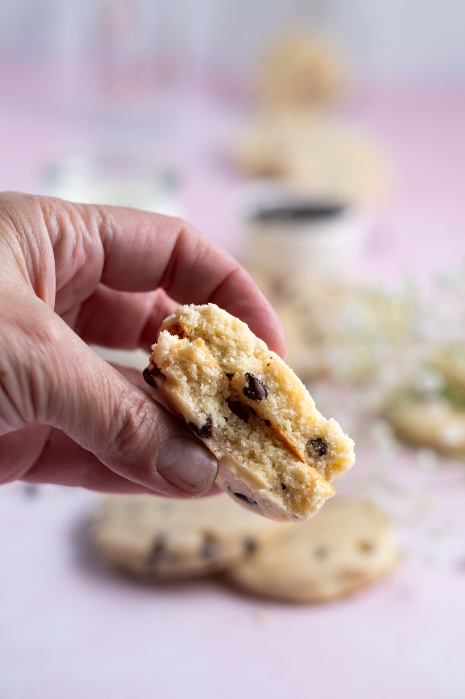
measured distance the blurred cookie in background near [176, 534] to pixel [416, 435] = 5.2 inches
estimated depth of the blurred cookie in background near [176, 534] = 17.0 inches
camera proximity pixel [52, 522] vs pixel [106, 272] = pixel [106, 272]
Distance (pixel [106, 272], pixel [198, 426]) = 3.1 inches
